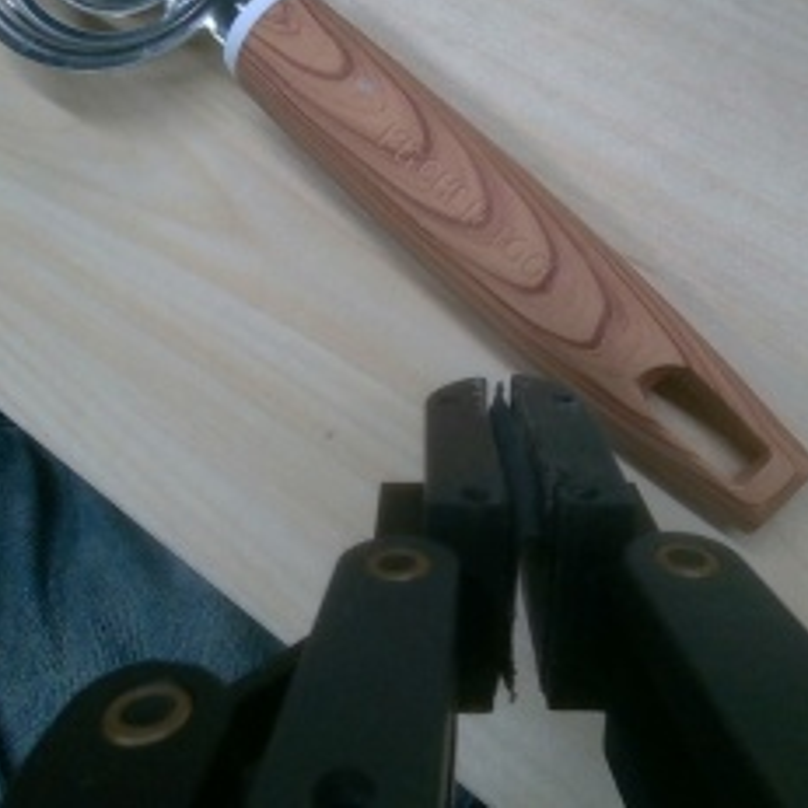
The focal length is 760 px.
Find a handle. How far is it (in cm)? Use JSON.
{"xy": [463, 204], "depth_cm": 13.5}
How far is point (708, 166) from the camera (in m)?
0.131
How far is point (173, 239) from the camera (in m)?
0.155
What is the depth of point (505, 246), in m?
0.133
